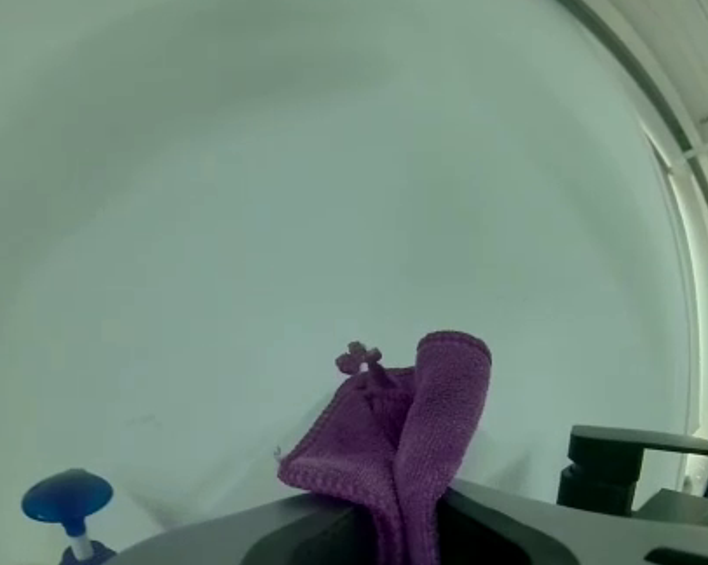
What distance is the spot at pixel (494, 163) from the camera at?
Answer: Maybe 21.1 centimeters.
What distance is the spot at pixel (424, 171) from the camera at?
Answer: Maybe 18.6 centimeters.
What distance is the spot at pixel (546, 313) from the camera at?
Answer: Maybe 18.3 centimeters.
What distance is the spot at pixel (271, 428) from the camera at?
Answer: Maybe 11.8 centimeters.
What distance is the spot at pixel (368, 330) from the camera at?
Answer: Maybe 14.5 centimeters.
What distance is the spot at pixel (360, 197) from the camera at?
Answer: Maybe 16.7 centimeters.
